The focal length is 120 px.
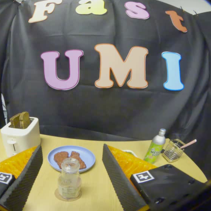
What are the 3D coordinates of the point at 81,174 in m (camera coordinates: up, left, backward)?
(-0.300, 0.072, -0.388)

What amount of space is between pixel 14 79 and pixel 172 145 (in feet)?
3.785

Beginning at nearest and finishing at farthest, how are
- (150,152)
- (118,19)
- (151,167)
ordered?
(151,167) < (150,152) < (118,19)

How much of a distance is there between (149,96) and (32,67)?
0.834 m

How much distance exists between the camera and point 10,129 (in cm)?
34.7

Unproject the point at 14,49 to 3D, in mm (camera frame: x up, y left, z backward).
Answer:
(520, 698, -672)

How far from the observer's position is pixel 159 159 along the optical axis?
1.667ft

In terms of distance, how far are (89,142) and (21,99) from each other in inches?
25.24

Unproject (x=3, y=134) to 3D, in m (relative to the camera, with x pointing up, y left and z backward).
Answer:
(-0.134, 0.363, -0.325)

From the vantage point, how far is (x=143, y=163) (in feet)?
0.329

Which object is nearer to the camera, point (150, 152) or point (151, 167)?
point (151, 167)

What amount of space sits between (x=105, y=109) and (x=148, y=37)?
63.4 cm

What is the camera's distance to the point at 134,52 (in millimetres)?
697

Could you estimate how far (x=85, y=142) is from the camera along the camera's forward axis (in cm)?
63.6

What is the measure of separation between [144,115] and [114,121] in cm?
20.0

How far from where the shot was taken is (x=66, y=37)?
26.64 inches

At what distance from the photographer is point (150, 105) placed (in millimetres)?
767

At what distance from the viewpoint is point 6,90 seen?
0.743 metres

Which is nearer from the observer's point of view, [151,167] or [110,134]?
[151,167]

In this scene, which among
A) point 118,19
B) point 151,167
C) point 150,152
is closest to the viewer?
point 151,167

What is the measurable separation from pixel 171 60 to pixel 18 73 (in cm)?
112.5

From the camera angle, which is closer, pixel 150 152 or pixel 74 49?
pixel 150 152

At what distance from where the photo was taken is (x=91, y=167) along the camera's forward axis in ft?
1.368
